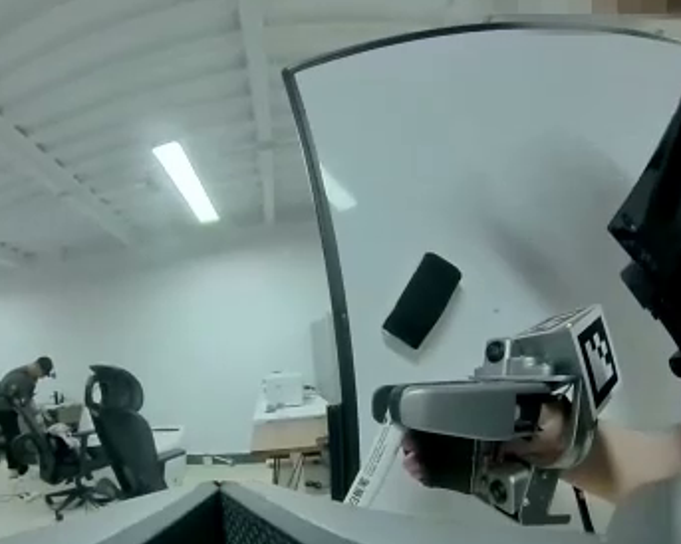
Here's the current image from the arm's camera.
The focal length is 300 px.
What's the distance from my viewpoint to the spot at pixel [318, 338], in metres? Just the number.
3.07
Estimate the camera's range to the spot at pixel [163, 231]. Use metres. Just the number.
3.22
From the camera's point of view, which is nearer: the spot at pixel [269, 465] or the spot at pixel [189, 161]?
spot at pixel [189, 161]
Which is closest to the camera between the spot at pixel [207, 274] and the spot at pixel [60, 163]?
spot at pixel [60, 163]
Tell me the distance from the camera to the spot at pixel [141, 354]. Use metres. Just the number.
2.75
